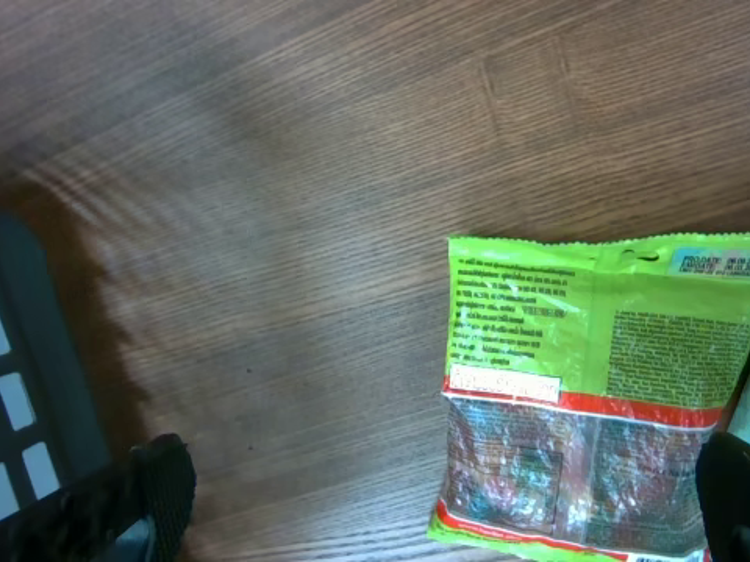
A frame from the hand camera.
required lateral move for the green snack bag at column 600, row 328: right
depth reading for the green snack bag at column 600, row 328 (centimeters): 22.0
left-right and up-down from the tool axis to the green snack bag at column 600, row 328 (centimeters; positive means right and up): 6.6, -4.3
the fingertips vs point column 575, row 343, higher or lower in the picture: lower
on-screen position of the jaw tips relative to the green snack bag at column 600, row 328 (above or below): below
